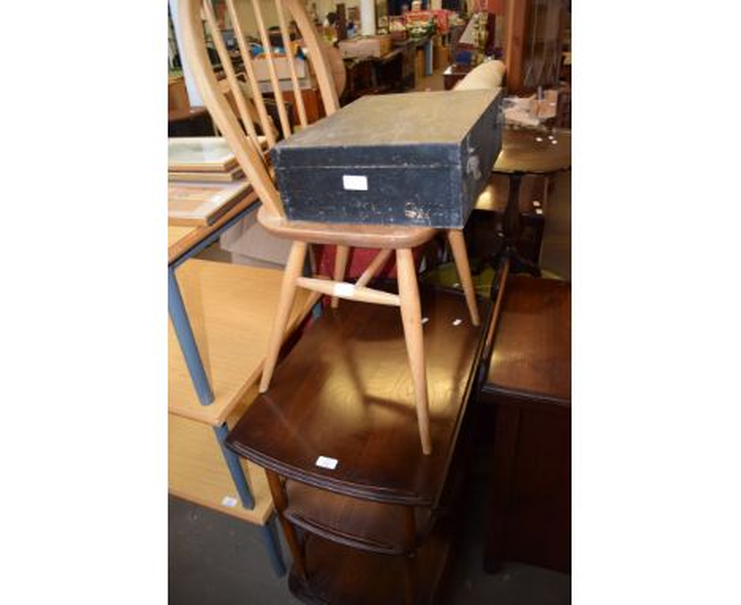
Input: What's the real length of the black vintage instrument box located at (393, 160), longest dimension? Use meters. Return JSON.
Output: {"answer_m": 0.421}
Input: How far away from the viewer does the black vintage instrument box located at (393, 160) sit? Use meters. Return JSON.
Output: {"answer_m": 0.993}
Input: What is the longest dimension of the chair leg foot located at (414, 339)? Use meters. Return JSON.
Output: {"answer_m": 0.411}
